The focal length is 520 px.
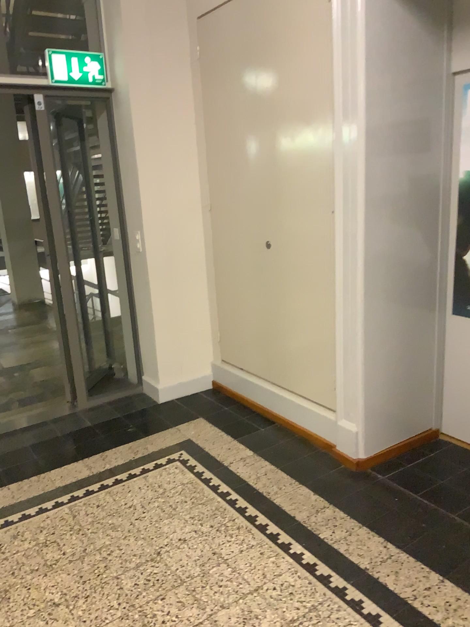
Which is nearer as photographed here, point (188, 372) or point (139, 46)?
point (139, 46)

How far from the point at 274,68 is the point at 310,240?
0.94m

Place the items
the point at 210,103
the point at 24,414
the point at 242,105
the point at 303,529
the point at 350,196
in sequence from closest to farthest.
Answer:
the point at 303,529 → the point at 350,196 → the point at 242,105 → the point at 210,103 → the point at 24,414

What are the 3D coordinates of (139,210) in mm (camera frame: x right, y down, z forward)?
(-624, -633, 3441)

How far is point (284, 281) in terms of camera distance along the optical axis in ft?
10.00

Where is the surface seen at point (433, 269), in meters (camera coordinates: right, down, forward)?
(1.08, -0.20, 2.81)

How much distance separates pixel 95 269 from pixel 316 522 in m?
2.72

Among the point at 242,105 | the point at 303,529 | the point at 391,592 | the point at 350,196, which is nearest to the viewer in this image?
the point at 391,592

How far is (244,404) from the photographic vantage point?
361 centimetres

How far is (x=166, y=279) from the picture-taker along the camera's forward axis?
3.62 meters

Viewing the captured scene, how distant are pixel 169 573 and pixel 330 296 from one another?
151 centimetres

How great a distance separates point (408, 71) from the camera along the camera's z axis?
2.45 m

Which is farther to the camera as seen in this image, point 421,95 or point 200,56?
point 200,56

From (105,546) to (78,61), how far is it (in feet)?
9.25

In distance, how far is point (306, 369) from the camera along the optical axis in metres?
3.02

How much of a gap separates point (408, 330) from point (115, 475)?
175cm

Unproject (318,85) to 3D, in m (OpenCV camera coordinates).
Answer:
(0.41, -1.08, 2.55)

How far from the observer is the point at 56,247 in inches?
138

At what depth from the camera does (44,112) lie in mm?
3545

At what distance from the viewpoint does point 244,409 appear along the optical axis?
356 centimetres

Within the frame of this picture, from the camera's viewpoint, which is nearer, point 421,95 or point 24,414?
point 421,95

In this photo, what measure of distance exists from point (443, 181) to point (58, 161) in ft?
8.54

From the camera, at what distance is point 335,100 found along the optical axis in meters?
2.44
